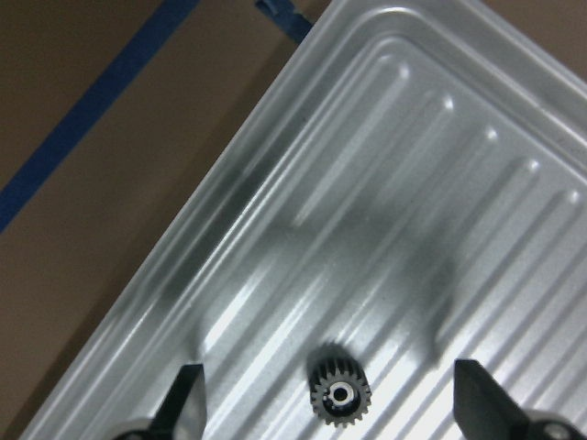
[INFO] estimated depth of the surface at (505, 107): 6 in
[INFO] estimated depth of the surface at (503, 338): 6 in
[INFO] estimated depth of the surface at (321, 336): 6 in
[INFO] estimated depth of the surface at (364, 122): 6 in
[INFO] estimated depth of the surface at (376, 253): 6 in
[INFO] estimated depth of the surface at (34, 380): 6 in
